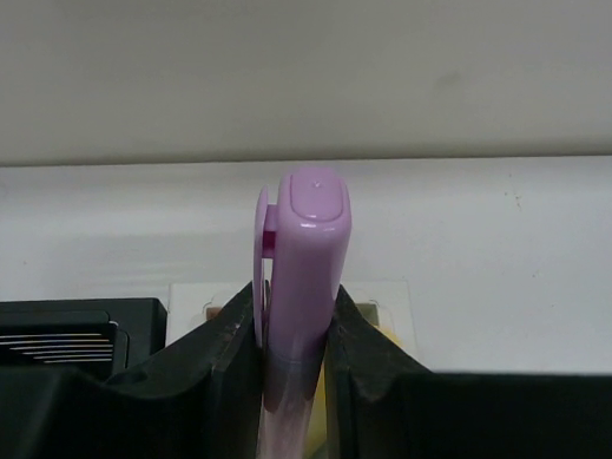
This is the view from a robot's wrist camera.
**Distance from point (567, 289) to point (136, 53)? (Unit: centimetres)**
35.1 centimetres

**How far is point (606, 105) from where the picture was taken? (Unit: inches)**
14.1 inches

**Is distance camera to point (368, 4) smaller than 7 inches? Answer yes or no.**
no

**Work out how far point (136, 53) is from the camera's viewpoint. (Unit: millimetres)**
269 millimetres

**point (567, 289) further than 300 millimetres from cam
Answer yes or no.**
yes

